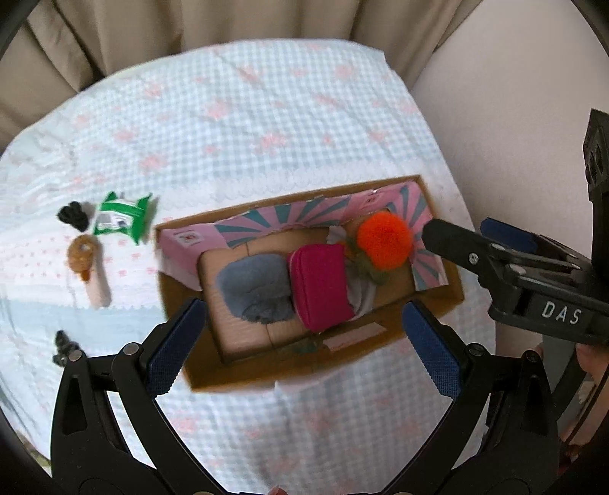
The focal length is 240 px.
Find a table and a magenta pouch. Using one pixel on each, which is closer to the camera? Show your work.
Table: at (236, 126), depth ≈ 36.7 cm
Magenta pouch: at (322, 289), depth ≈ 24.8 cm
Comparison: 24.8 < 36.7
Closer: magenta pouch
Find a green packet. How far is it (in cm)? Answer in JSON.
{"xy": [121, 217], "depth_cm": 27.4}
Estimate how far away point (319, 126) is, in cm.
39.7
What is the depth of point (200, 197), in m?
0.33
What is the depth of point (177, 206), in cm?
31.4
